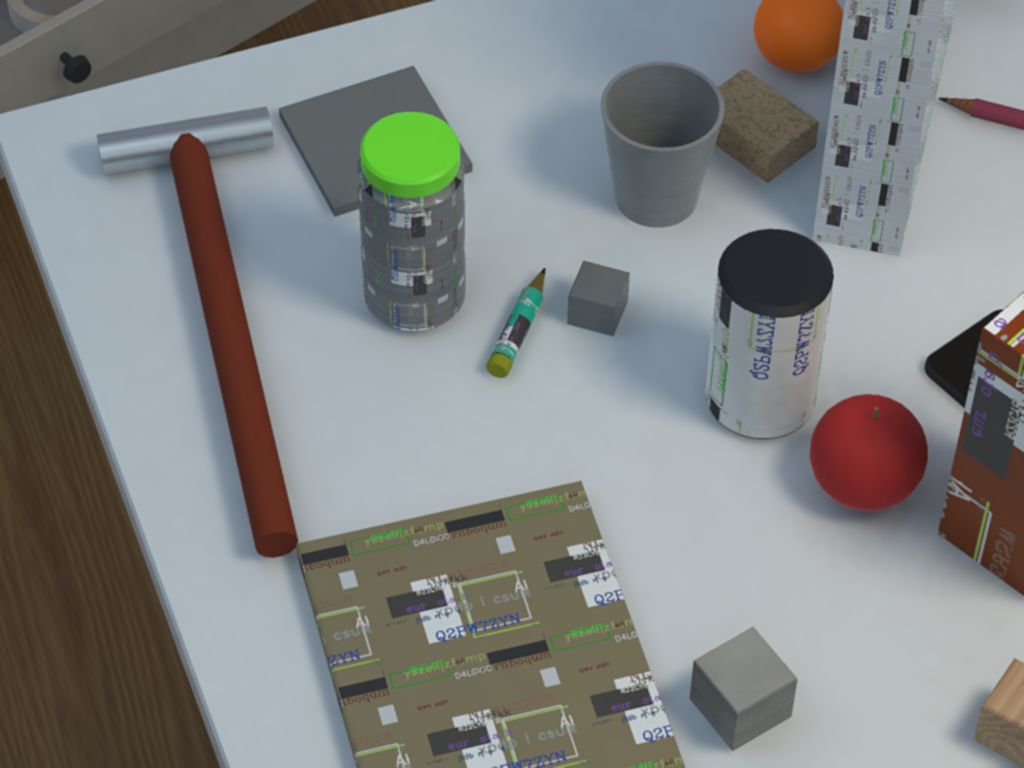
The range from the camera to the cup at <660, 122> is 1.78 m.
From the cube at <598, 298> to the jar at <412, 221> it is 0.14 m.
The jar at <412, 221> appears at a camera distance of 1.64 m.
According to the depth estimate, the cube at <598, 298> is 1.70 m from the camera.
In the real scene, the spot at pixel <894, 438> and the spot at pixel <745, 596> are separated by 0.12 m, point to point.
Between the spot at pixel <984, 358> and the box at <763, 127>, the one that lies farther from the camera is the box at <763, 127>.
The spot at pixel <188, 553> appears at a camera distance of 1.62 m.
